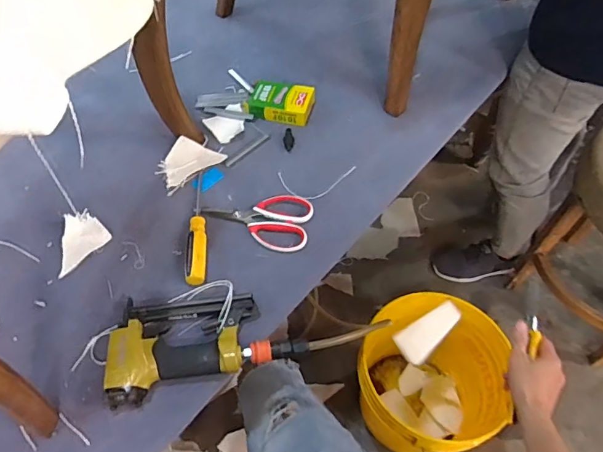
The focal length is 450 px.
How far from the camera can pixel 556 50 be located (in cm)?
87.4

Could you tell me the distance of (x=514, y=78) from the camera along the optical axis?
91.9 centimetres

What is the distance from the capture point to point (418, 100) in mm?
887

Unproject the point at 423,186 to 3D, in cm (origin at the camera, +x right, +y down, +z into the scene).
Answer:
(49.5, -16.6, 191.8)

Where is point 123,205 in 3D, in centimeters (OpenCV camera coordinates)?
(-30.0, -3.4, 74.2)

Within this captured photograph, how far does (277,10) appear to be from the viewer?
110.2cm

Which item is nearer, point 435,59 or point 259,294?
point 259,294

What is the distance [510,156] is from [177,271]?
778 mm

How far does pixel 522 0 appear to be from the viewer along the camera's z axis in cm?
104.6

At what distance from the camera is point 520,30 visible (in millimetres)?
981

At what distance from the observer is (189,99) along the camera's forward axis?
88.7 centimetres

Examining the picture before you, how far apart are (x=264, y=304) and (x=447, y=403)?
0.805m

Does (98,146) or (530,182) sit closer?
(98,146)

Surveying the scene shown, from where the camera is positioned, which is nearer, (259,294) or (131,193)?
(259,294)

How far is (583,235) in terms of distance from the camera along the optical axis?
154.7cm

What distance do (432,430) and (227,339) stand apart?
912 millimetres

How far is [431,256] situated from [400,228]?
0.466 feet

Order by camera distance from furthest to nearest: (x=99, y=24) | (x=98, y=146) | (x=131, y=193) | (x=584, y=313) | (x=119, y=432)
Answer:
(x=584, y=313), (x=98, y=146), (x=131, y=193), (x=119, y=432), (x=99, y=24)

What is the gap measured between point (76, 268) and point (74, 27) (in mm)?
398

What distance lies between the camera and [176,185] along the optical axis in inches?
30.24

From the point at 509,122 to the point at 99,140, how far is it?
85.5 cm

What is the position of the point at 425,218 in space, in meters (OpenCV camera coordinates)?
(0.443, -0.030, 1.684)

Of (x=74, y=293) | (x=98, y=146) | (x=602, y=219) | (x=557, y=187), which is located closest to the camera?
(x=74, y=293)
